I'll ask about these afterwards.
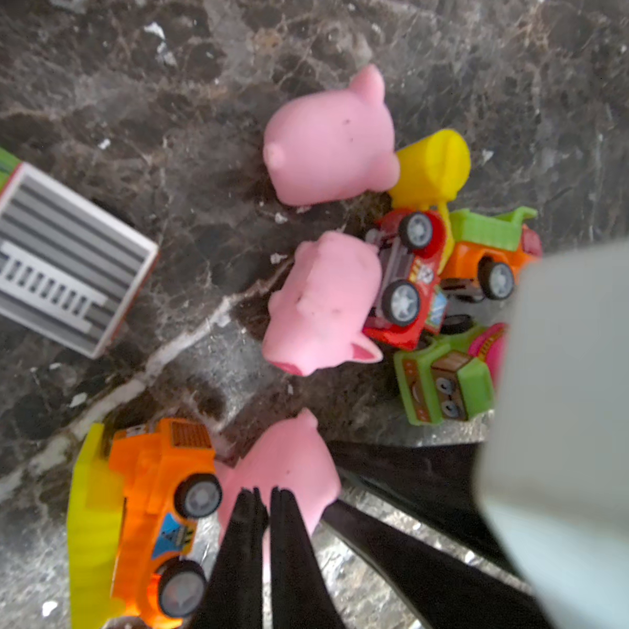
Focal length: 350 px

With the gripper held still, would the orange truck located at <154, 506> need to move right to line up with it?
yes
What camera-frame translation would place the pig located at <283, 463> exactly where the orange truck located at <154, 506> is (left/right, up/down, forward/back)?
3.4 centimetres left, 0.0 centimetres down, 2.3 centimetres back
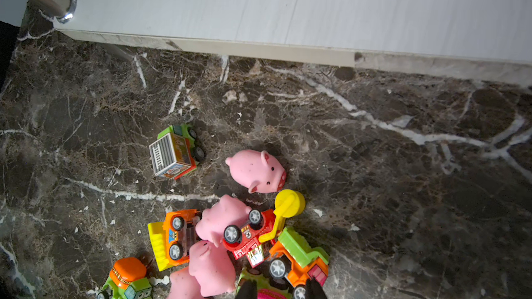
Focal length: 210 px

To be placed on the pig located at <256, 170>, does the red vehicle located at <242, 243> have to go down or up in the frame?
up
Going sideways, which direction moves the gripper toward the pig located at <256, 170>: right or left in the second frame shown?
left
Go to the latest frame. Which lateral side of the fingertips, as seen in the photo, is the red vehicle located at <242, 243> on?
left
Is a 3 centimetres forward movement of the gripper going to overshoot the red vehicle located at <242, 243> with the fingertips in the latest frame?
no
